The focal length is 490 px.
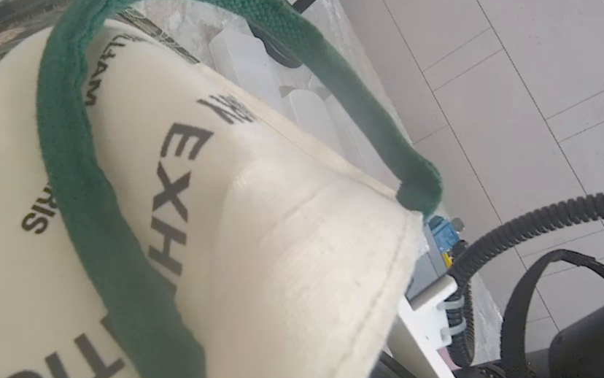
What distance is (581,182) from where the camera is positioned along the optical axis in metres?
0.810

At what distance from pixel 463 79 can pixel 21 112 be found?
0.809 meters

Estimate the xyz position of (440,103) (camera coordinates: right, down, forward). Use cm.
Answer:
(22.3, -13.4, 87.8)

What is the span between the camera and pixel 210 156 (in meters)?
0.114

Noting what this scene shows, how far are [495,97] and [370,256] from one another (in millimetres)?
805

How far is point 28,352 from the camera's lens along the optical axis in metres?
0.103

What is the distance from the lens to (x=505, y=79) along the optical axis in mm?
827

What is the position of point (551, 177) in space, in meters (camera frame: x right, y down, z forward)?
(0.367, -0.017, 0.828)

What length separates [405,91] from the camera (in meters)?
0.901

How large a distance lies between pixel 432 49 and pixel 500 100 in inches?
5.13

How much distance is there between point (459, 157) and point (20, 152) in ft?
2.714

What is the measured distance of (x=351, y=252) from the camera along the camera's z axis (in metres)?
0.098

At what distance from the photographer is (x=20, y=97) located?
0.135 m

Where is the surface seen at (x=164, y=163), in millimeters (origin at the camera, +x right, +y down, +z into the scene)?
(-34, -6, 116)

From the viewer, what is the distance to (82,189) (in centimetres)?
11.5

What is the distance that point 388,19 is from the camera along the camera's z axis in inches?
34.99
